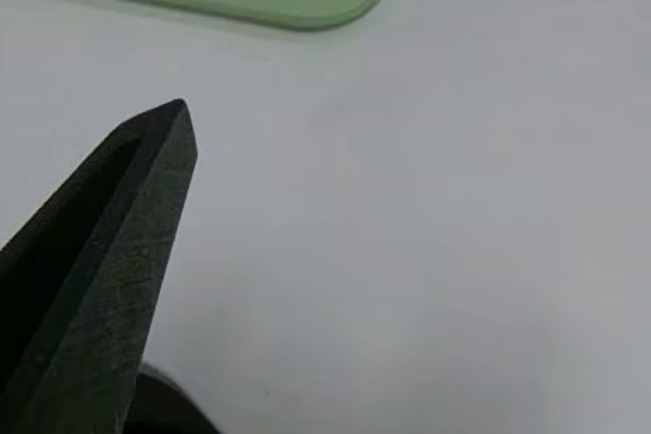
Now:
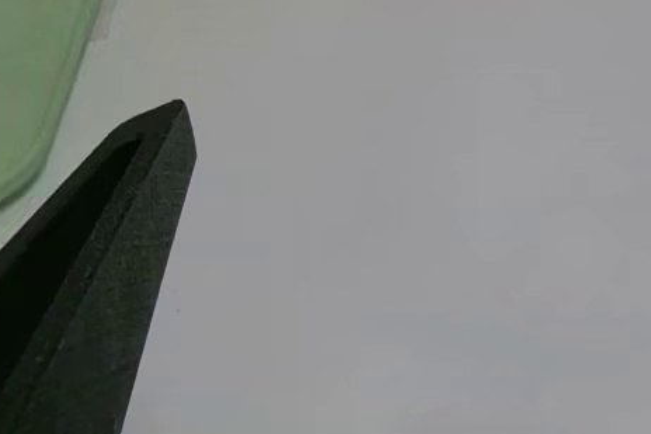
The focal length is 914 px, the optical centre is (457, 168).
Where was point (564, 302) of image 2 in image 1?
out of view
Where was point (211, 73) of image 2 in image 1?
out of view
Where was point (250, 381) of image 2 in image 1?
[525, 193]
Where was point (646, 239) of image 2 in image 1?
out of view
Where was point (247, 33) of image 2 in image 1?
out of view
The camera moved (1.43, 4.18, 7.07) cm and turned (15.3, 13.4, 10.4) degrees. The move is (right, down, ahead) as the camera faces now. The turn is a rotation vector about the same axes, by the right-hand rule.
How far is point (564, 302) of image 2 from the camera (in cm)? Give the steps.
Match in image 1: out of view, so can't triangulate
Depth ≈ 29.0 cm
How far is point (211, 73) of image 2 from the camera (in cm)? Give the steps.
Match in image 1: out of view, so can't triangulate
Depth ≈ 35.5 cm
